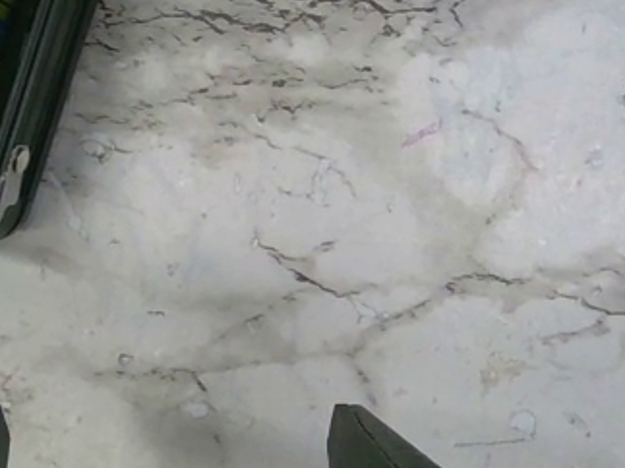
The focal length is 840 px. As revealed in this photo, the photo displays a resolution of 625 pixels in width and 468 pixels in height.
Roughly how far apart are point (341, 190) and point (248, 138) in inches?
1.07

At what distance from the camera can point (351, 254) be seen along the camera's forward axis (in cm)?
21.7

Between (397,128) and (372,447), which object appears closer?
(372,447)

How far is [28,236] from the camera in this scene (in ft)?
0.714

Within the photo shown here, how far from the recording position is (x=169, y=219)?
0.218 meters

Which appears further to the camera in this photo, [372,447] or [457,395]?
[457,395]

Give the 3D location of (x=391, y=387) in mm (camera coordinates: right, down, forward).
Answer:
(20, 40, 217)

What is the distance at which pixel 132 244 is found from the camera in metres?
0.218

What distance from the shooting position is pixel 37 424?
21.7 centimetres

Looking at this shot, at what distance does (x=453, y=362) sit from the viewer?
0.711 ft

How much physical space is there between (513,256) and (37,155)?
4.73 inches

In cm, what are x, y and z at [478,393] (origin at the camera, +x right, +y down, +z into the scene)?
(4.1, 4.1, 21.7)

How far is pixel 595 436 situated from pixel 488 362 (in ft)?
0.105

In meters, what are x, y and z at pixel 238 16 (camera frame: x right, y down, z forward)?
(-0.019, -0.055, 0.219)

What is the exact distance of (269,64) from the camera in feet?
0.717

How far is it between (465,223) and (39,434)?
0.408 ft

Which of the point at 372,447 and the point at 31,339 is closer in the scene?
the point at 372,447

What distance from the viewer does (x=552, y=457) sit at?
0.216m

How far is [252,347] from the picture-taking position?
0.217 meters

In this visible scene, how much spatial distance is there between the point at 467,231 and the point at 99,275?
9.5cm
